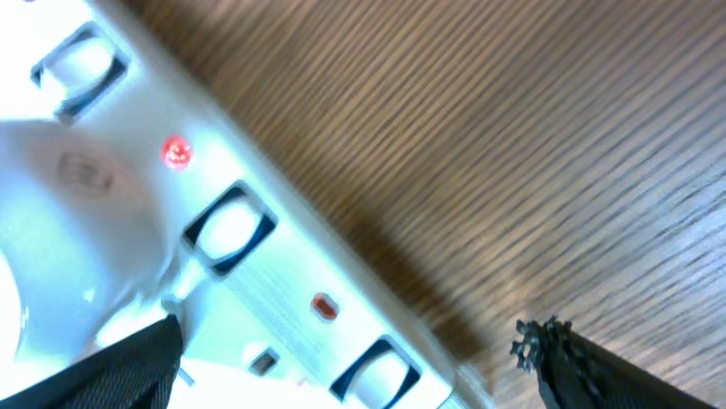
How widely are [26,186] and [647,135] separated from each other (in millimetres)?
132

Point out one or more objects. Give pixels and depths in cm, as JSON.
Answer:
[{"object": "socket", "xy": [260, 284], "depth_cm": 9.4}, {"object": "lit red light", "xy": [176, 151], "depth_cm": 9.2}]

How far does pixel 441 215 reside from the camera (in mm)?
104

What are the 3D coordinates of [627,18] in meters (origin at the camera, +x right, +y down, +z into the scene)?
(0.064, -0.044, 0.087)

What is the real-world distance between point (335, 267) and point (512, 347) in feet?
0.196

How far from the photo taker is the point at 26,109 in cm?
9.1

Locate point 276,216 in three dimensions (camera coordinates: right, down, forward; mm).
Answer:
(-21, 3, 94)

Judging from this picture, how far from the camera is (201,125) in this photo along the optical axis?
9.3 centimetres

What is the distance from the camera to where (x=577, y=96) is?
3.62 inches

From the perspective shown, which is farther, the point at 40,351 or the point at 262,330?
the point at 262,330

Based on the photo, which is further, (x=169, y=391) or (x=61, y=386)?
(x=169, y=391)

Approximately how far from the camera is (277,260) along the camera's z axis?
93 millimetres

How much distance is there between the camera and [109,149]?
0.297 ft

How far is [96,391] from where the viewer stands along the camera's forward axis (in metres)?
0.065

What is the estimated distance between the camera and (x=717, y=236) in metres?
0.093

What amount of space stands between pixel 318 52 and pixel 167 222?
0.194 ft

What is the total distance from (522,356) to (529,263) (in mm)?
29

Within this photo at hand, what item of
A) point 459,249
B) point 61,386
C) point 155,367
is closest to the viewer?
point 61,386
